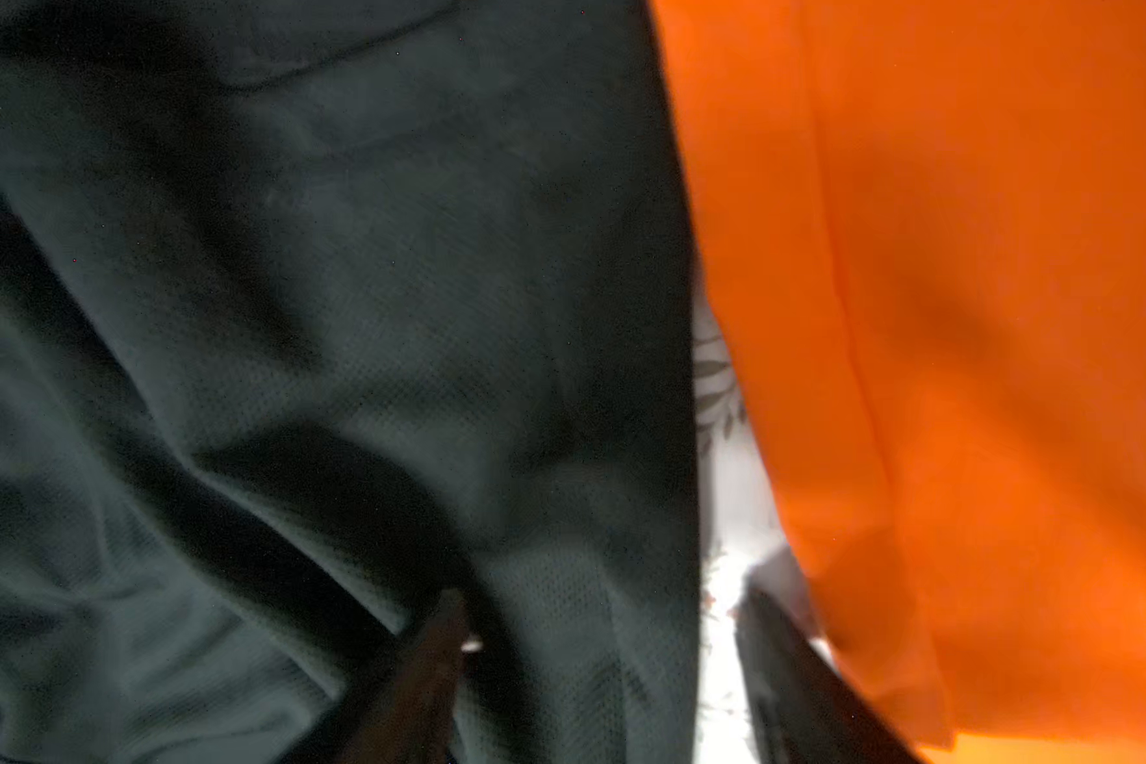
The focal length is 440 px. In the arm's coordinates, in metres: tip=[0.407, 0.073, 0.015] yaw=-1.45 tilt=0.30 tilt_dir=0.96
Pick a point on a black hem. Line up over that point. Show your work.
Black hem: at (657, 440)
Going straight down, the gripper lands at: (615, 595)
Error right in the image ≈ 0.008 m
Error up in the image ≈ 0.037 m
Image right, in the arm's axes = (cos(yaw), sin(yaw)) = (cos(-1.45), sin(-1.45)) = (0.121, -0.993)
Image up, in the arm's axes = (-sin(yaw), cos(yaw)) = (0.993, 0.121)
Move = error right · image right + error up · image up = 0.008 · (0.121, -0.993) + 0.037 · (0.993, 0.121) = (0.038, -0.003) m
Target = tip + move = (0.407, 0.073) + (0.038, -0.003) = (0.445, 0.070) m
Distance to move = √(0.038² + (-0.003)²) = 0.038 m
Lined up already (within 0.02 m)? 0.038 ≥ 0.02, so no
